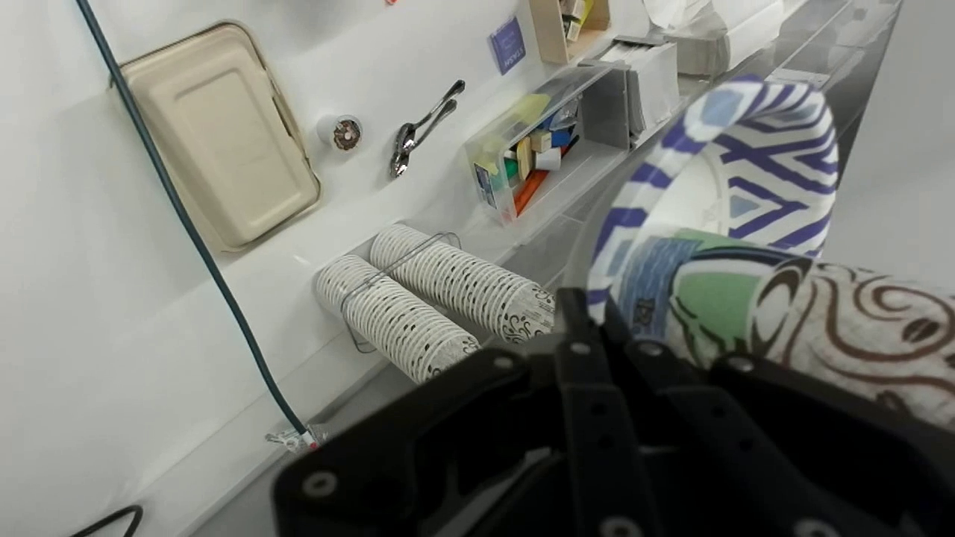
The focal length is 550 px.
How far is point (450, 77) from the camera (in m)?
0.851
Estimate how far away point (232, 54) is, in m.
0.560
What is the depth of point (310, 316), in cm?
84.1
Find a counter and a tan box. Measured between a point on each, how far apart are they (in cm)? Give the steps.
Counter: pixel (59, 284), depth ~ 59.1 cm
Tan box: pixel (224, 142), depth ~ 58.0 cm
Offset in the image plane ~ 23.7 cm
Depth offset = 59.1 - 58.0 = 1.1 cm
Total distance = sqrt(offset in the image plane**2 + depth offset**2) = sqrt(23.7**2 + 1.1**2) = 23.7 cm
